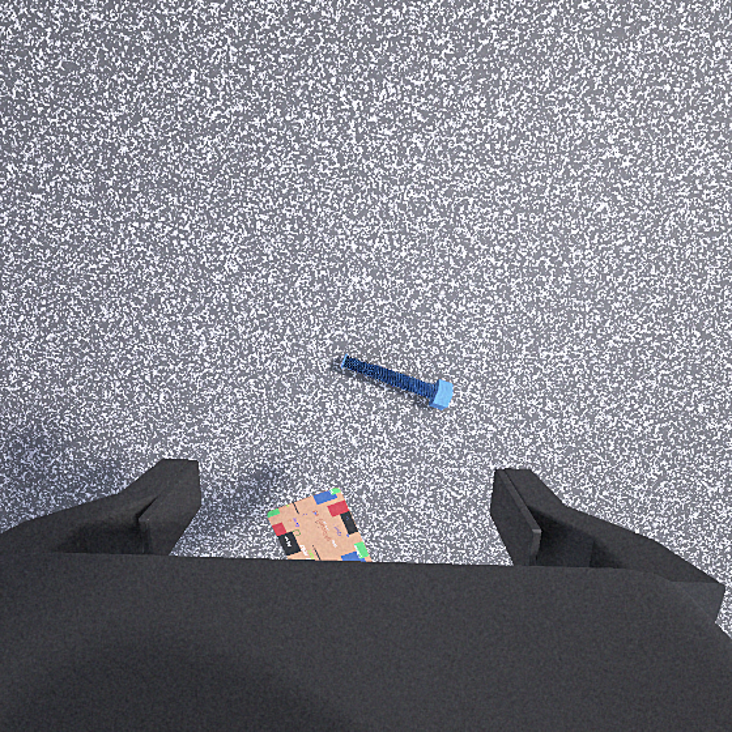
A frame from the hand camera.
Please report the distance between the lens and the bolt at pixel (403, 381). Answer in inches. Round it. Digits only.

10

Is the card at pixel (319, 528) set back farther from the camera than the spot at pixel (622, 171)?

Yes

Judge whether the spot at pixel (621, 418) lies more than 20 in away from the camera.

No

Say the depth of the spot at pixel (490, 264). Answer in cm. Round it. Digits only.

24

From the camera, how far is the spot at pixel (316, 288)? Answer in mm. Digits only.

245

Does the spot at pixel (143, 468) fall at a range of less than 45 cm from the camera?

Yes

